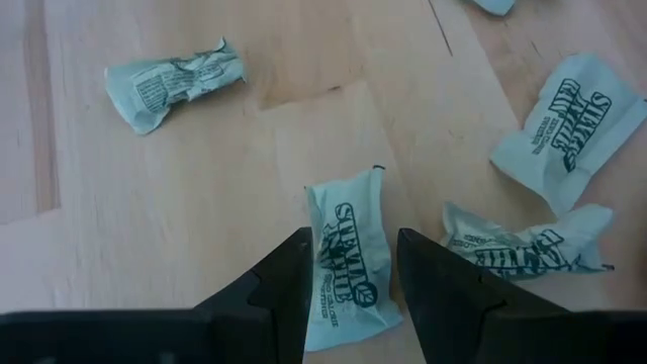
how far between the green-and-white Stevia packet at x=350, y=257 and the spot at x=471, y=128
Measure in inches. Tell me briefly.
I'd say 2.5 inches.
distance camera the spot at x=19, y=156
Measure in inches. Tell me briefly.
Maybe 5.3 inches.
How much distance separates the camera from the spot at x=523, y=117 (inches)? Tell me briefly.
Looks like 4.6 inches.
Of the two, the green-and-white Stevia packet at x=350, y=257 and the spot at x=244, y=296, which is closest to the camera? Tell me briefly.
That's the spot at x=244, y=296.
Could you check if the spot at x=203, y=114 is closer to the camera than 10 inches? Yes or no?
yes
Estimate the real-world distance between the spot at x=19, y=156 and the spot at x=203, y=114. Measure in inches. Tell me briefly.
Just about 3.2 inches.
